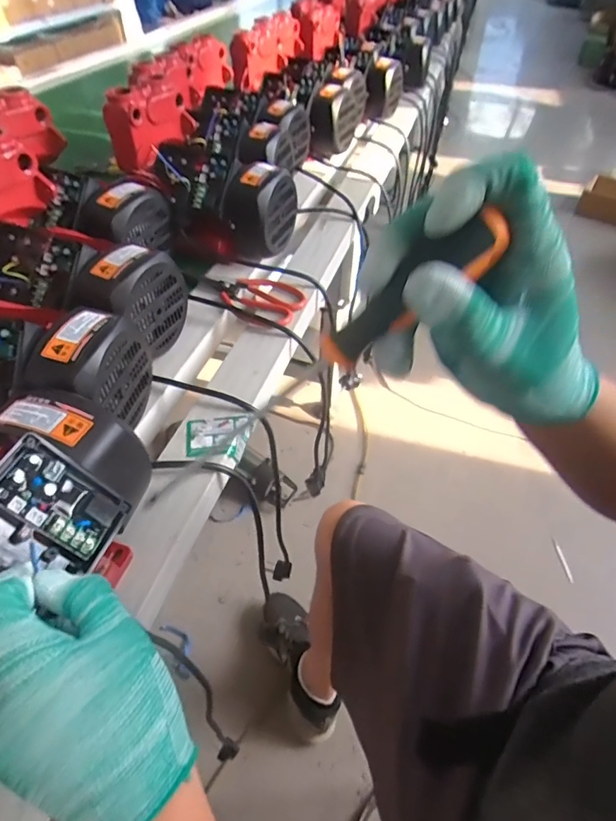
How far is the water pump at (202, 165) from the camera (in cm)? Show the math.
Edge pixels: (143, 84), (266, 259)
Physical size ≈ 30.9 cm
Size in the image = √((266 − 143)² + (259 − 84)²) = 214 px
Focal length ≈ 480 px
Depth = focal length × physical size / size in the image = 480 × 30.9 / 214 = 69.3 cm
